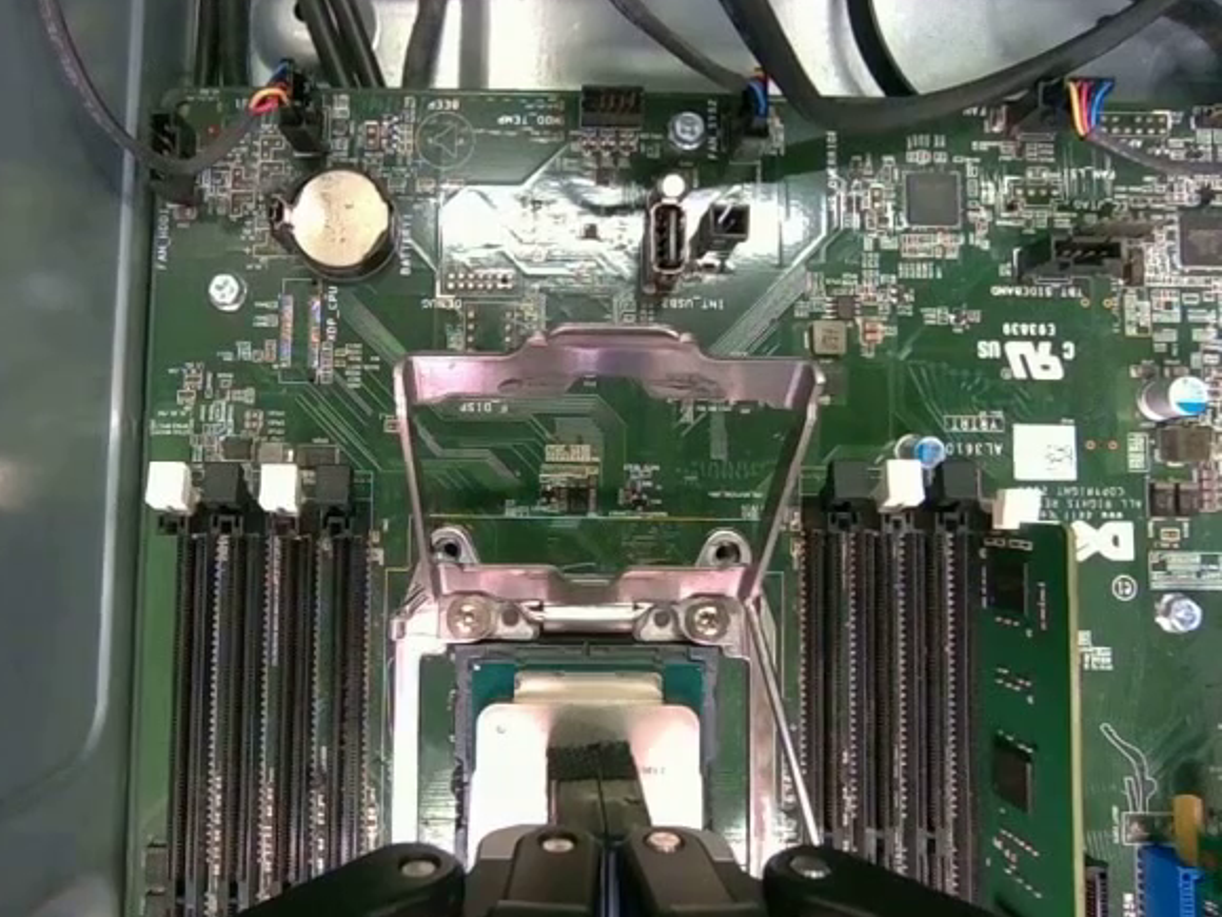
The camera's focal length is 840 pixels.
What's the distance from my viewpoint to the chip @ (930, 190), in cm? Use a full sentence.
The chip @ (930, 190) appears at a camera distance of 17.4 cm.
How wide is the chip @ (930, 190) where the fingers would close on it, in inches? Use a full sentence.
The true width of the chip @ (930, 190) is 0.5 in.
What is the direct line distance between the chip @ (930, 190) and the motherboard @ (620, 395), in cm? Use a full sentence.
The estimated distance from the motherboard @ (620, 395) to the chip @ (930, 190) is 7.8 cm.
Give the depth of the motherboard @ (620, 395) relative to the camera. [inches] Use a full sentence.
Along the camera's viewing axis, the motherboard @ (620, 395) is 6.7 in out.
